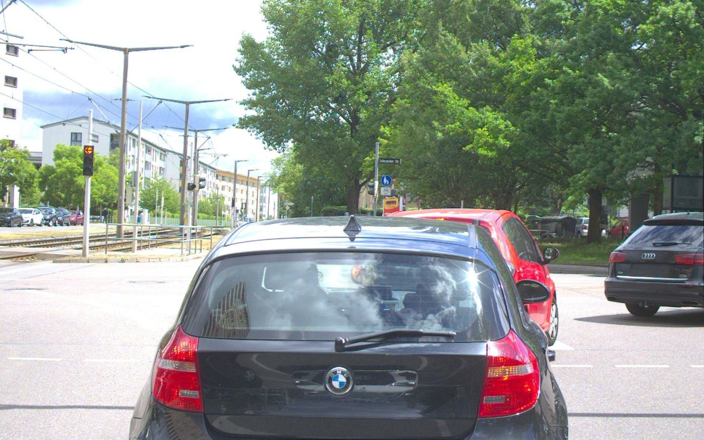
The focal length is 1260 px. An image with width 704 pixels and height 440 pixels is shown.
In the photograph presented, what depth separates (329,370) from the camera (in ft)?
14.3

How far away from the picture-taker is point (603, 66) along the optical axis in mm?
44361

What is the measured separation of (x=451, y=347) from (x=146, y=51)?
60.3 m

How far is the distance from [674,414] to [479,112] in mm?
36150

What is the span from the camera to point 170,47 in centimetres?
6317

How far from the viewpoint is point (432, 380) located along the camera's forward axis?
14.4ft

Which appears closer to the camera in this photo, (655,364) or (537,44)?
(655,364)

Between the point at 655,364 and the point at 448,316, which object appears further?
the point at 655,364

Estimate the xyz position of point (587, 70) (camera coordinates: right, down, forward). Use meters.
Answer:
(8.34, -5.03, 44.04)

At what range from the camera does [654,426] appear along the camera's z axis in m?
8.61

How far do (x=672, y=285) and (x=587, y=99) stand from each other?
98.4 feet

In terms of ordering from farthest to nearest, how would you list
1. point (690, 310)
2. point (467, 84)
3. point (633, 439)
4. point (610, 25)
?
1. point (467, 84)
2. point (610, 25)
3. point (690, 310)
4. point (633, 439)

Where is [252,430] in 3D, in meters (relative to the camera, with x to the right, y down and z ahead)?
(-0.34, 0.74, 4.37)

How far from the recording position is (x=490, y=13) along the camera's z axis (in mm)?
49993

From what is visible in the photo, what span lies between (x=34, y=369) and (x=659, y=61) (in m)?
35.3

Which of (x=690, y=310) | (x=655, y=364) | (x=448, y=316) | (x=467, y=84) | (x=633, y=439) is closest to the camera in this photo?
(x=448, y=316)

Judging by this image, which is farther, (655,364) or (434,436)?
(655,364)

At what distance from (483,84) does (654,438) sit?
44.1 metres

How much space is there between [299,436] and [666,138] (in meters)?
33.5

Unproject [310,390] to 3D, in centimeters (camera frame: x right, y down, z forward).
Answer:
(-14, 60, 434)

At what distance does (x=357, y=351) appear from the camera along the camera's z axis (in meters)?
4.39

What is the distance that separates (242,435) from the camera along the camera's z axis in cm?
433

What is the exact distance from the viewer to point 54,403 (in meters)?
9.31
